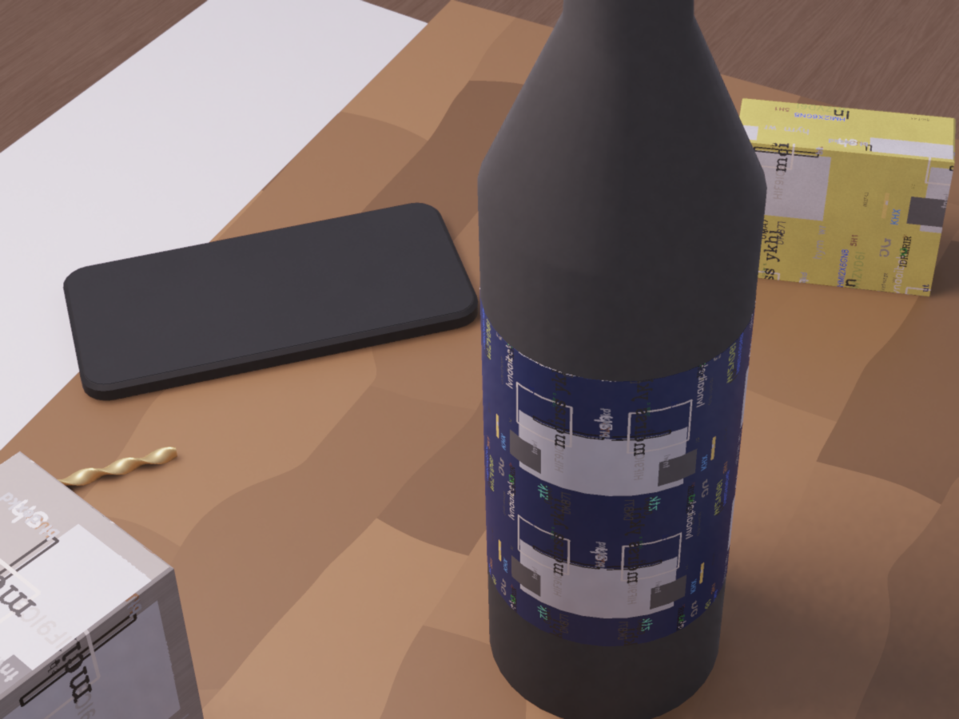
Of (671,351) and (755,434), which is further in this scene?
(755,434)

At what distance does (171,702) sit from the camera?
1.702 ft

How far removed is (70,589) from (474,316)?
0.278 metres

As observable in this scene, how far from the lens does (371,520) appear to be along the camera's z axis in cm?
65.9

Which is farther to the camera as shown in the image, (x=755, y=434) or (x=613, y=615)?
(x=755, y=434)

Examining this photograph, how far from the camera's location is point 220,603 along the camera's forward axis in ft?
2.076

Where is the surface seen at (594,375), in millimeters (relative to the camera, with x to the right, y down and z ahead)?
(30, 4, 490)

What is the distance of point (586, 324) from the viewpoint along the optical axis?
479 mm

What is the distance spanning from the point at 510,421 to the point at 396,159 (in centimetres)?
31.2

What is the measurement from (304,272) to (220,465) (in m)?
0.101

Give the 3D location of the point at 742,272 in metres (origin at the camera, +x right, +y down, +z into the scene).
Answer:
(0.068, -0.022, 0.486)

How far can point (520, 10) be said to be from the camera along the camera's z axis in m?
2.270

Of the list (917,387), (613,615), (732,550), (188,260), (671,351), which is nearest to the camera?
(671,351)

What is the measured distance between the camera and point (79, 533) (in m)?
0.500

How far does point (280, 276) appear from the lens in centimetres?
74.4

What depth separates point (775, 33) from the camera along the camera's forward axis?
7.295 feet

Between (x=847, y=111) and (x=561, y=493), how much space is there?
26.2cm
